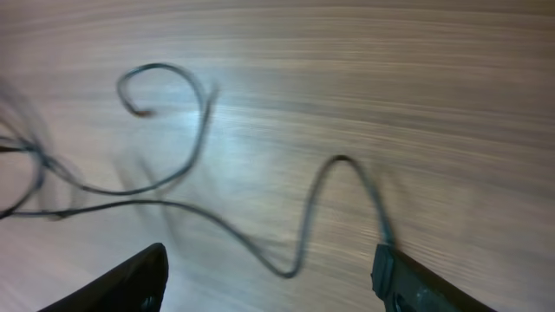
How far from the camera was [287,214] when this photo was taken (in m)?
0.325

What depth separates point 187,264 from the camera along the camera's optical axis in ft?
1.200

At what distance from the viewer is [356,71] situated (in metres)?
0.314

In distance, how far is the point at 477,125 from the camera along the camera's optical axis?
10.53 inches

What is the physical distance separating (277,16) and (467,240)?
1.071 feet

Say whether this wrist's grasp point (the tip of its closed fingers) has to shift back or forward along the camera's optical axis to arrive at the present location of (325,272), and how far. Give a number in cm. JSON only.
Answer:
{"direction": "forward", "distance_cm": 20.9}

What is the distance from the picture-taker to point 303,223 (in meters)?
0.318

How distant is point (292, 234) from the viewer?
32.1cm

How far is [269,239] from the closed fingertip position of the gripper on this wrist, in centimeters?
24.4

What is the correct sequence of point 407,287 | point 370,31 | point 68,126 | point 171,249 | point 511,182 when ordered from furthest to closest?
point 68,126 → point 171,249 → point 370,31 → point 511,182 → point 407,287

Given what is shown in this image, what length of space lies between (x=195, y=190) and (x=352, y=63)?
25.1 centimetres

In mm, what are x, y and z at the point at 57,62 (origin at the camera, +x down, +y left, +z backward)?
(-169, 397, -509)

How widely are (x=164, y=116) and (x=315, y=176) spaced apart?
9.31 inches

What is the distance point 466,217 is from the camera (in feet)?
0.863

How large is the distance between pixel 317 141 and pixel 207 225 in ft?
0.579

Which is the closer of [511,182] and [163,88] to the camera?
[511,182]

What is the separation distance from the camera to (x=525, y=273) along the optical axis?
9.59 inches

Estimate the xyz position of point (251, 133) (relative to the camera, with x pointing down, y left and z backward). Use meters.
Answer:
(-0.027, 0.028, -0.352)

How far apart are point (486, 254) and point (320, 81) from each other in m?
0.237

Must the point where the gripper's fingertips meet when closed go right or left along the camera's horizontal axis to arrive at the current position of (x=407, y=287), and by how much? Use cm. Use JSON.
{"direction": "right", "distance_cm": 3.6}

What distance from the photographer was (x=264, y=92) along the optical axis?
1.154 feet

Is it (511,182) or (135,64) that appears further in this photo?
(135,64)

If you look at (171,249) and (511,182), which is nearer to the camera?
(511,182)

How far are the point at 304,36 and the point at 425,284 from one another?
325mm

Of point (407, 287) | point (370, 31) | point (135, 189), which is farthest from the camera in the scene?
point (135, 189)

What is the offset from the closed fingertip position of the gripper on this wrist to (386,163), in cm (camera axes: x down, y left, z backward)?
(-2.6, -11.7, -19.8)

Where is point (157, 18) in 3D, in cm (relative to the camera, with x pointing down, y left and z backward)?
(-21.1, 18.1, -43.0)
